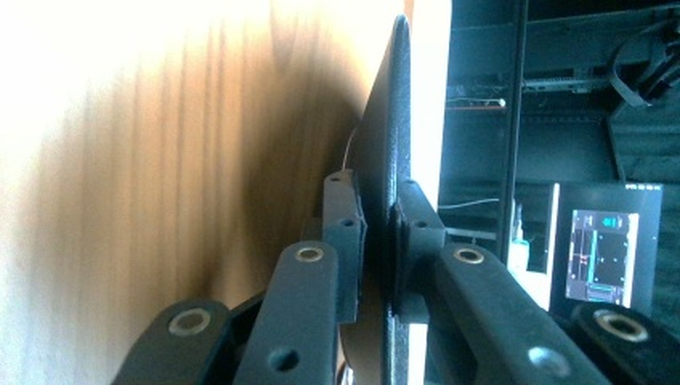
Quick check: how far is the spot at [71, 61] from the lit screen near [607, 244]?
roughly 1.774 meters
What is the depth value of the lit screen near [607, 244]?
roughly 1.406 meters
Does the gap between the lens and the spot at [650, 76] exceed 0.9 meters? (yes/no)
yes
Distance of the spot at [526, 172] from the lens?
roughly 1.692 meters
